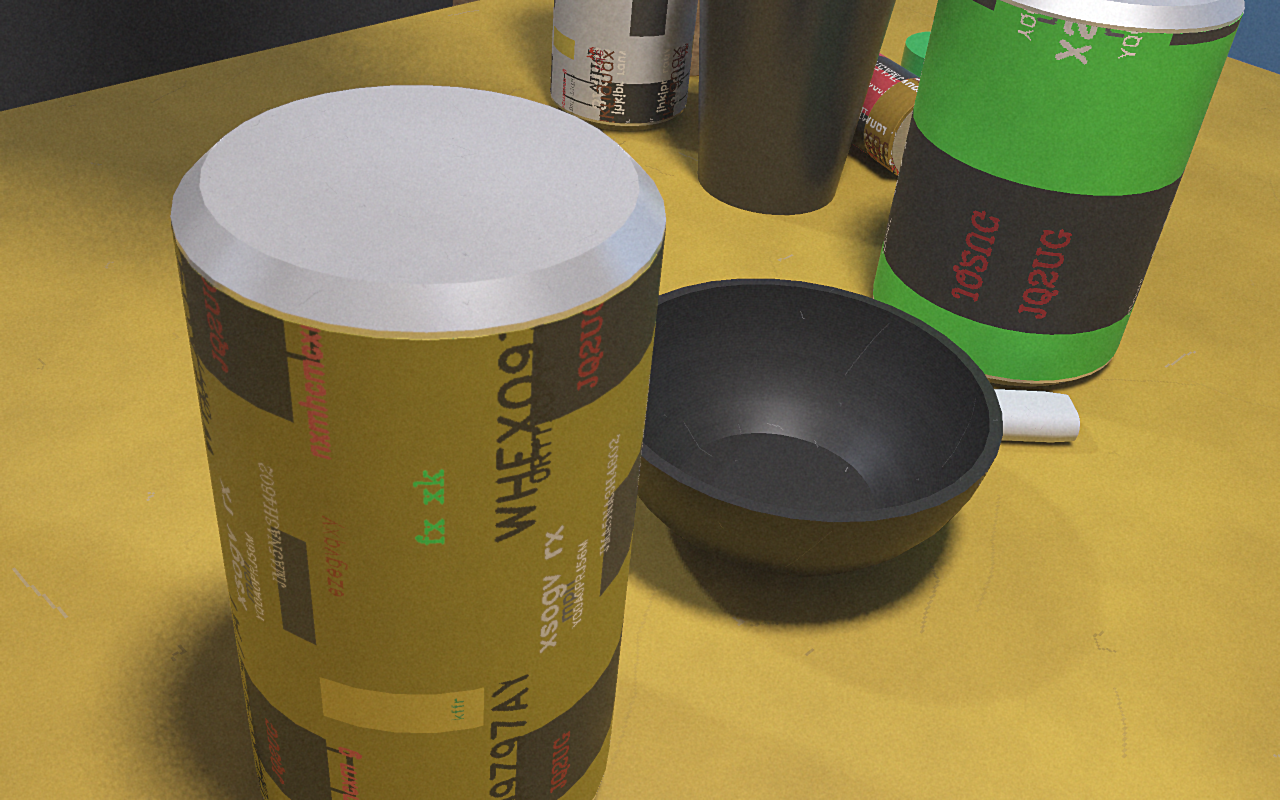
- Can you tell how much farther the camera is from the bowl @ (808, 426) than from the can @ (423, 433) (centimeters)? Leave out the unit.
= 16.9
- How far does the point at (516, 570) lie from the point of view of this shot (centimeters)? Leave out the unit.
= 17.3
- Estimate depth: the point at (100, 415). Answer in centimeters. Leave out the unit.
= 31.4
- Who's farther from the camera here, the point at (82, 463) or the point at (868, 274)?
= point at (868, 274)
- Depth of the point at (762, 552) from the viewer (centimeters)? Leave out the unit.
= 25.9
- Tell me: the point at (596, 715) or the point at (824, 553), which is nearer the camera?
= point at (596, 715)
